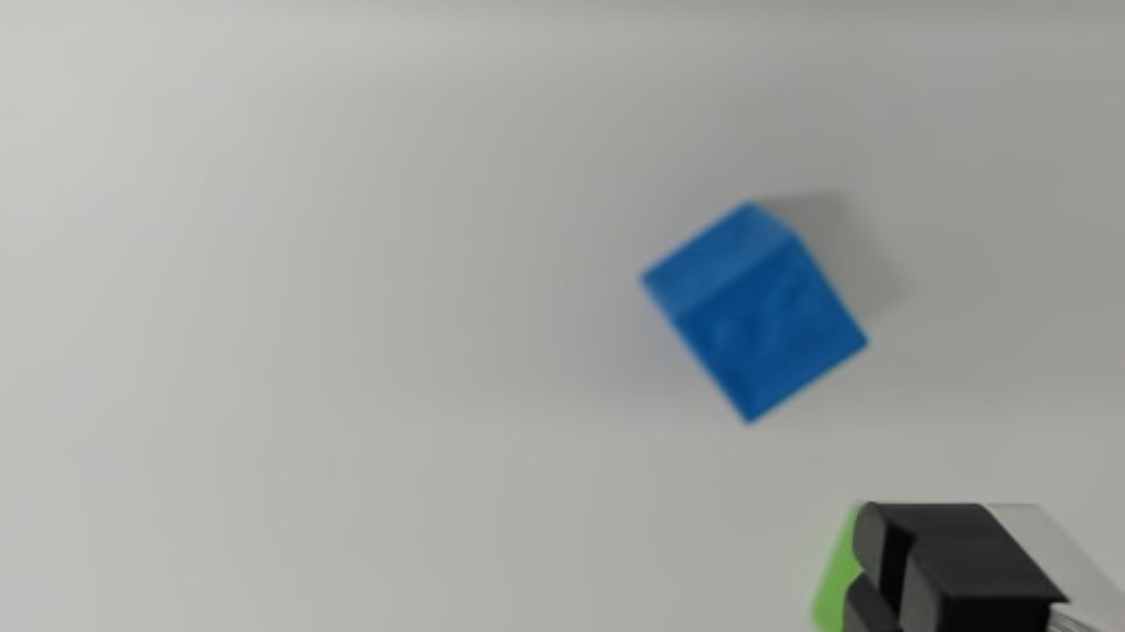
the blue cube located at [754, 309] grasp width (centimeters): 6
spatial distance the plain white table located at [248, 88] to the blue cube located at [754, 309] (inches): 8
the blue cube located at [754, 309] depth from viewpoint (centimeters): 42
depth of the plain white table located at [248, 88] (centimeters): 45
